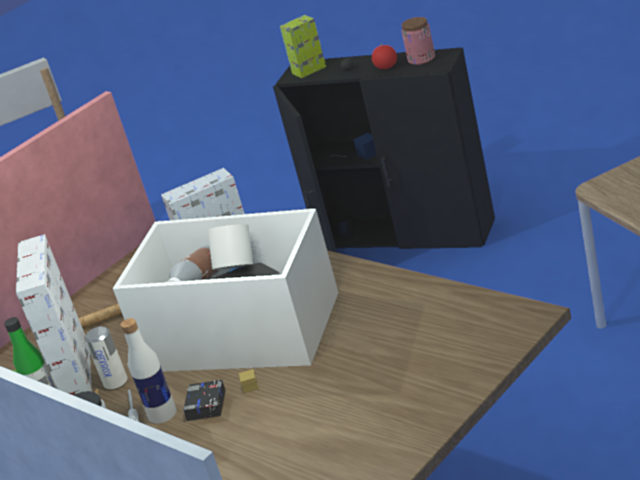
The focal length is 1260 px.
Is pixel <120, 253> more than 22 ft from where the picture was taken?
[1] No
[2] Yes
[1] No
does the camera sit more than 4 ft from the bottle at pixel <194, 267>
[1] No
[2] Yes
[2] Yes
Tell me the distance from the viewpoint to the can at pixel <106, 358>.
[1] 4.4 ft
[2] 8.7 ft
[2] 8.7 ft
